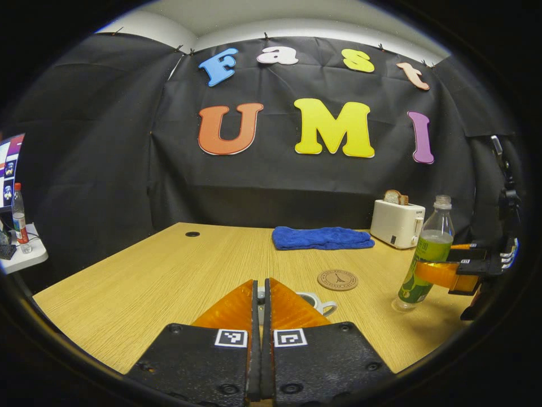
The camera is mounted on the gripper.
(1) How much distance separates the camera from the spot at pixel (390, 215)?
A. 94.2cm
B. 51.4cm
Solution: B
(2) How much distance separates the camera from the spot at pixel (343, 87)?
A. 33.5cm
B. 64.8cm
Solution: B
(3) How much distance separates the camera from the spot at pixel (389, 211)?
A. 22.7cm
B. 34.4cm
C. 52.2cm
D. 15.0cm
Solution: C
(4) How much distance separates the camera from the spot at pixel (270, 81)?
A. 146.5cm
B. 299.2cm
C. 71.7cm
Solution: C
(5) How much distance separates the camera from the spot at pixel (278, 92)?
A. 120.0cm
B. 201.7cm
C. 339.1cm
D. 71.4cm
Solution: D
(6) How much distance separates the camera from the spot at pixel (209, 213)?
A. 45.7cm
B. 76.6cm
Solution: B
